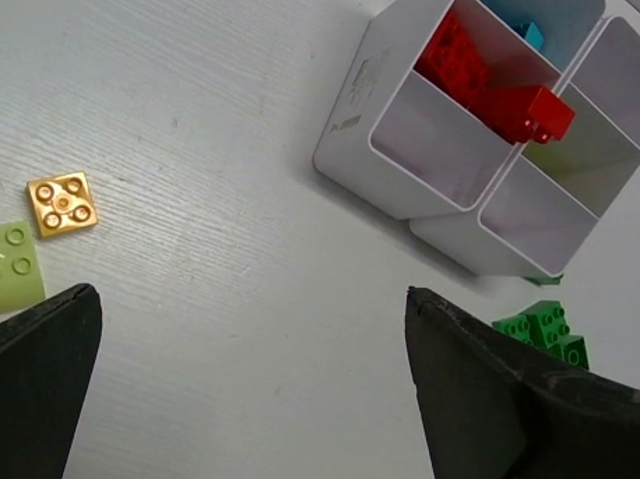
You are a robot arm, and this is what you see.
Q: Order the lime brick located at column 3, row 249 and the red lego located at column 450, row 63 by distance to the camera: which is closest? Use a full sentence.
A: Between the red lego located at column 450, row 63 and the lime brick located at column 3, row 249, the nearer to the camera turns out to be the lime brick.
